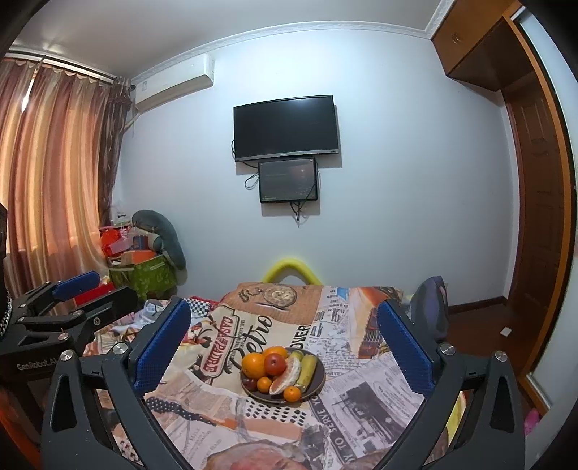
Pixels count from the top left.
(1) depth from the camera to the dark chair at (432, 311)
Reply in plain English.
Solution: Roughly 1.21 metres from the viewpoint.
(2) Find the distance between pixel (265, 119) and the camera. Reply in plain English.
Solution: Somewhere near 1.42 metres.
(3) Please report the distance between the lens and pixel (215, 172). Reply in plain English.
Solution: Its depth is about 1.62 metres.
